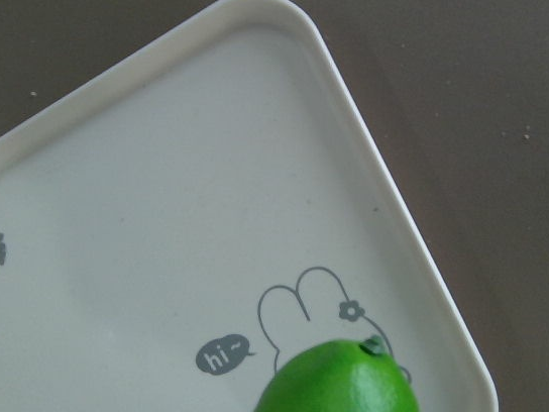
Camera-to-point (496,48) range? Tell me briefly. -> I'd estimate 18.9 cm.
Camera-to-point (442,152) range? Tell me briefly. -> I'd estimate 19.4 cm.
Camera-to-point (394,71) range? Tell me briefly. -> I'd estimate 19.9 cm.
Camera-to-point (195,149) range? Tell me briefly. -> I'd estimate 22.1 cm.
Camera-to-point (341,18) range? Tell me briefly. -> I'd estimate 20.5 cm.
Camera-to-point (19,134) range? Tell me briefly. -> I'd estimate 23.4 cm.
